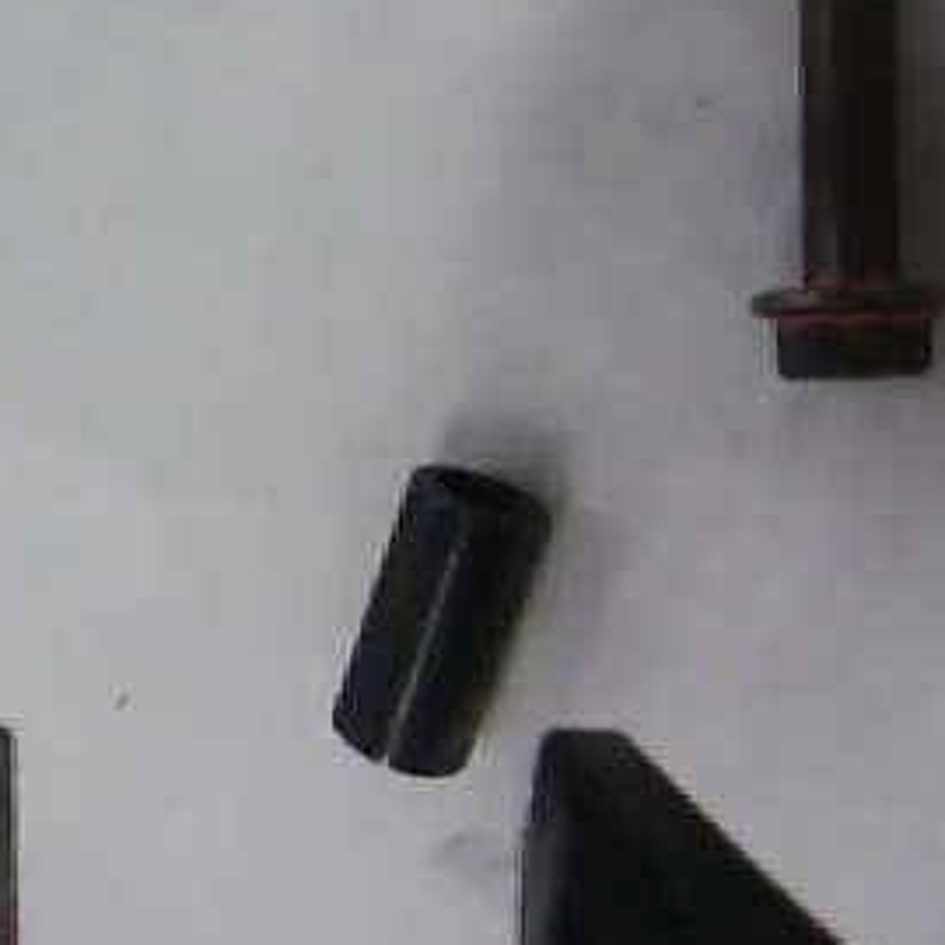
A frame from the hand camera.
**Question:** wondering how long the sleeve is
(A) 2.9 inches
(B) 1.4 inches
(C) 11.7 inches
(D) 5.8 inches
**Answer:** (B) 1.4 inches

**Question:** How wide is the sleeve, so I know how far to open the claw?
(A) 3.7 inches
(B) 2.1 inches
(C) 1.2 inches
(D) 0.7 inches
**Answer:** (D) 0.7 inches

